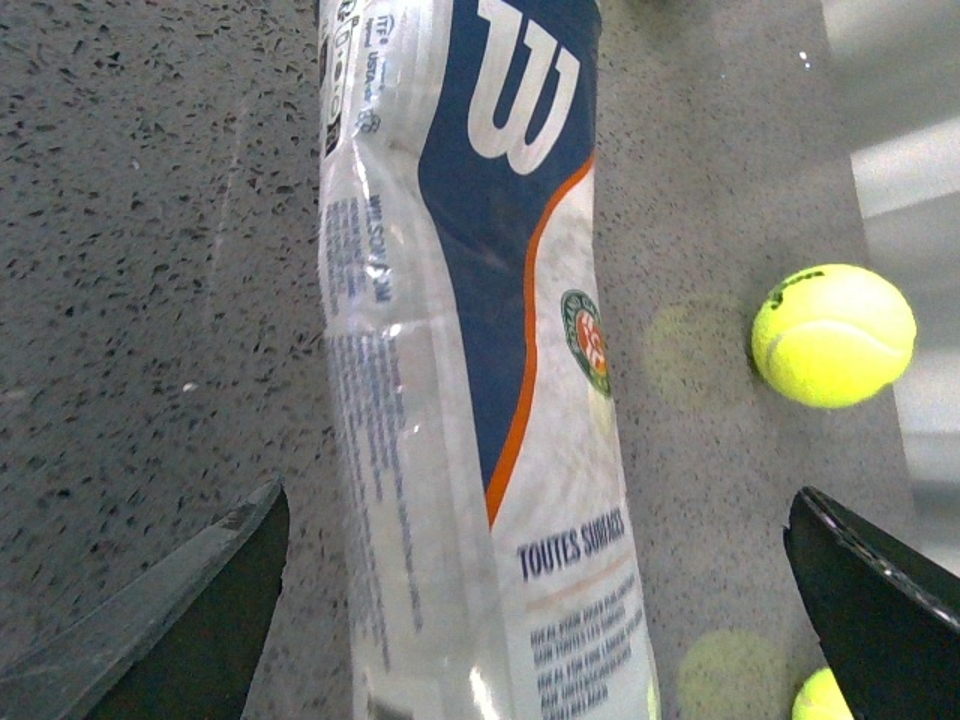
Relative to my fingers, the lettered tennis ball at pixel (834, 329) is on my right.
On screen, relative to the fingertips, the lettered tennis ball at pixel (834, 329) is higher.
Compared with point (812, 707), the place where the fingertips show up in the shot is higher.
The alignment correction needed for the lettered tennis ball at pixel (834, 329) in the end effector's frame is 14.5 cm to the right and 4.4 cm down.
